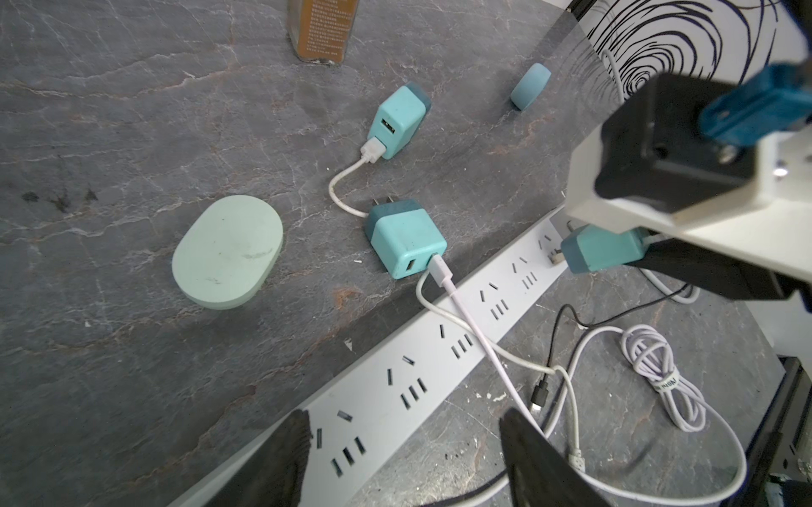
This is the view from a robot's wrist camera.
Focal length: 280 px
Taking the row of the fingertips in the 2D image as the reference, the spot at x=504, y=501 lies below it.
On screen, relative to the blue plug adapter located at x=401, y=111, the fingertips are lower.
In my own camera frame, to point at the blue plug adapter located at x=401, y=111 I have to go up.
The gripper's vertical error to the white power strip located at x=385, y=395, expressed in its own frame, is 3.7 centimetres down.
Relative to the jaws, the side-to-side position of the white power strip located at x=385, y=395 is 0.9 centimetres to the left.
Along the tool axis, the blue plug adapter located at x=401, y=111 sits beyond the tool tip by 17.3 centimetres.
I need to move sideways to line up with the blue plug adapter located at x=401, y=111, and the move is 0.1 centimetres to the left.
